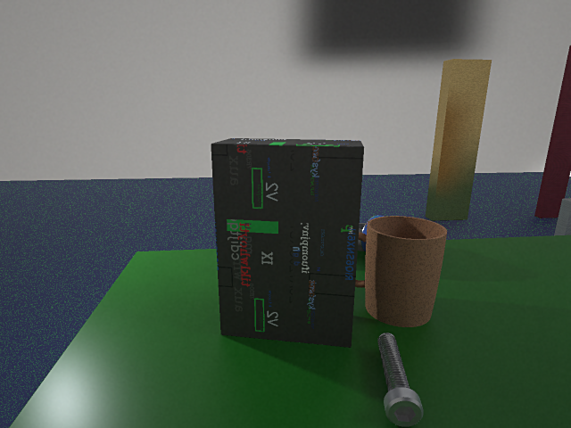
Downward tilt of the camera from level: 16°
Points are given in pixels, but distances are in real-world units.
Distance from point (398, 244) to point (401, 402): 17 cm
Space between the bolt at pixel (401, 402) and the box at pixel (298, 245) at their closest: 3 cm
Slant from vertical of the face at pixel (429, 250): 1°
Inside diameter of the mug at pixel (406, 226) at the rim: 9 cm
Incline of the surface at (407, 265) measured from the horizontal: 89°
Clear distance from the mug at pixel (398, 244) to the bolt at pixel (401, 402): 5 cm
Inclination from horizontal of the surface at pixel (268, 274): 90°
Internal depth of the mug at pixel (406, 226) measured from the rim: 11 cm
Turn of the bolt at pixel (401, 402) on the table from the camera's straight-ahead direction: 7°
